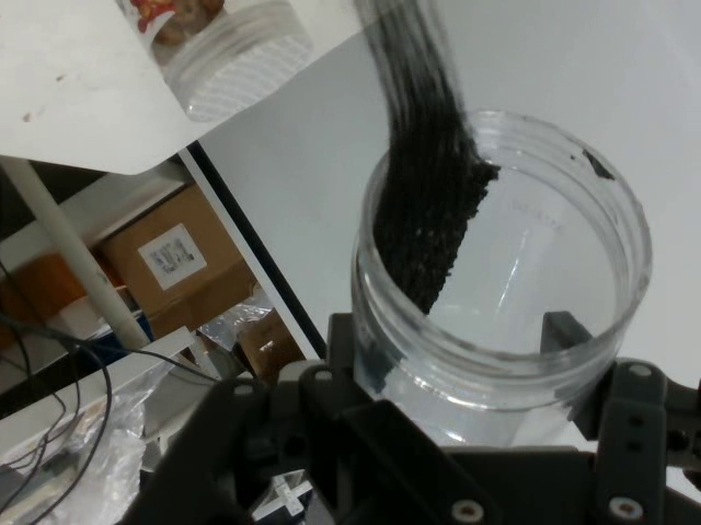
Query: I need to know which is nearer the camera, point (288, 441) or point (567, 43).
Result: point (288, 441)
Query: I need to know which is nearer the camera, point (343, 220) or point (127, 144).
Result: point (127, 144)
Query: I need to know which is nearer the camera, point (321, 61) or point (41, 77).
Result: point (41, 77)
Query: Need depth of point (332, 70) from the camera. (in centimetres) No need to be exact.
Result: 106
